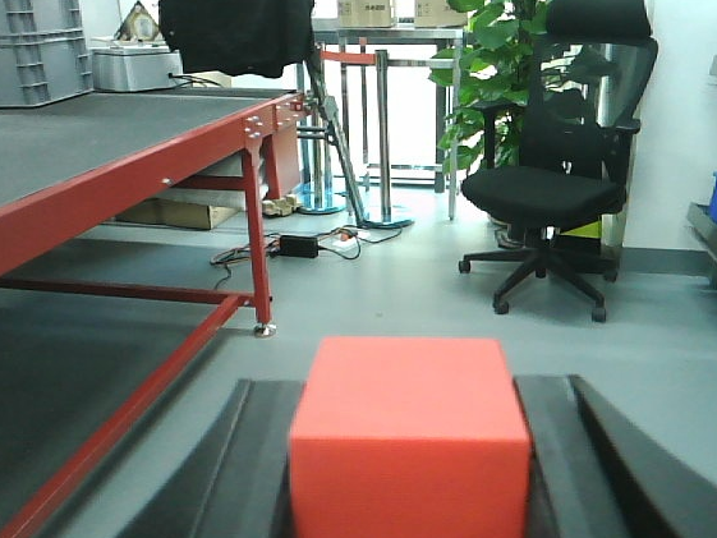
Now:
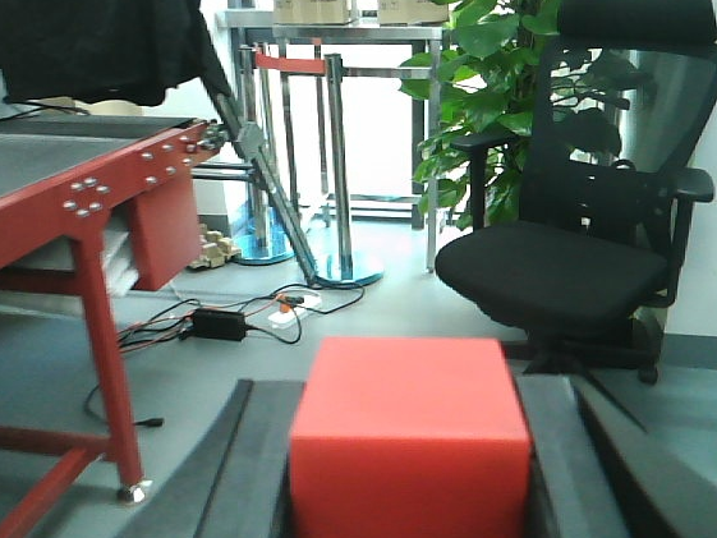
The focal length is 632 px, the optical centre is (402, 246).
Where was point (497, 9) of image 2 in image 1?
[503, 16]
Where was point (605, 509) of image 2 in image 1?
on the gripper
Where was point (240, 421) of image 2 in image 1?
on the gripper
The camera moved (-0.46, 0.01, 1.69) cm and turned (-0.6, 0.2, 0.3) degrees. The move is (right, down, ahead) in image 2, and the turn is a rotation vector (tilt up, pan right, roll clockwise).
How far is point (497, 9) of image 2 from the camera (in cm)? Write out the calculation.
Same point in image 1: (503, 16)
Lens distortion: small
Without the rotation = (503, 16) rotated by (0.6, -0.2, -0.3) degrees = (500, 8)
Disparity in x = 500 − 497 = 3 px, too small to triangulate
Depth ≈ 223.8 cm
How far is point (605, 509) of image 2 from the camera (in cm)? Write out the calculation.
Same point in image 1: it moves with the camera, so can't triangulate
Depth ≈ 7.8 cm
